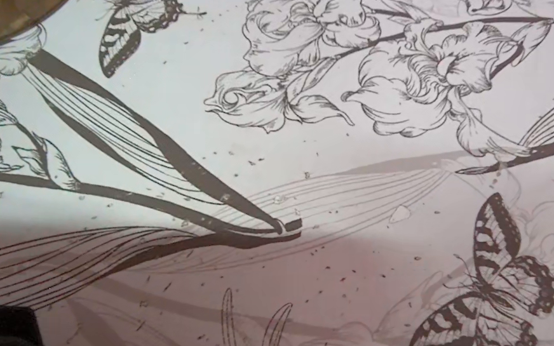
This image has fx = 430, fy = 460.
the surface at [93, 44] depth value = 28.6 centimetres
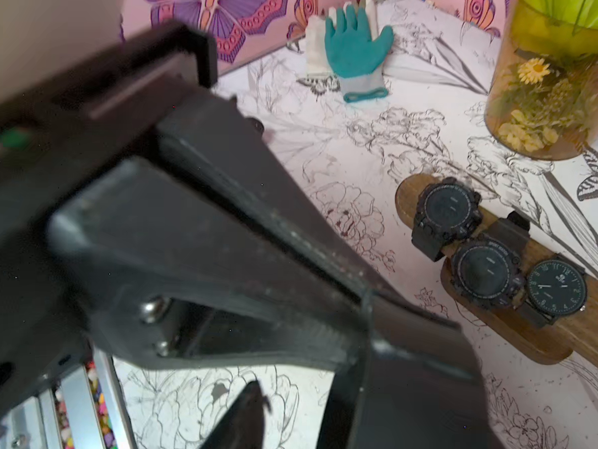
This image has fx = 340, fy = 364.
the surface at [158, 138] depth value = 8.0 centimetres
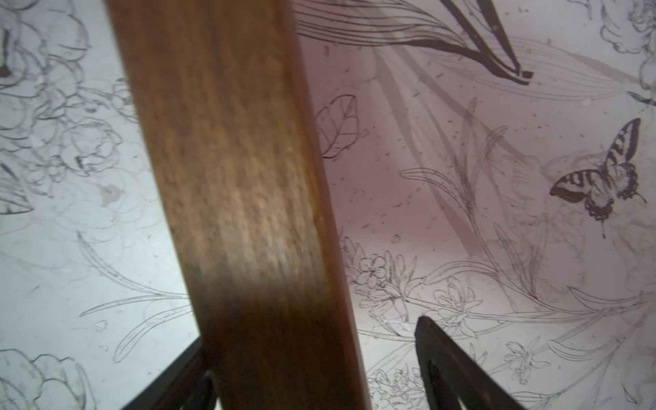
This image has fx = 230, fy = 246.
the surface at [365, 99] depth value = 14.9 centimetres
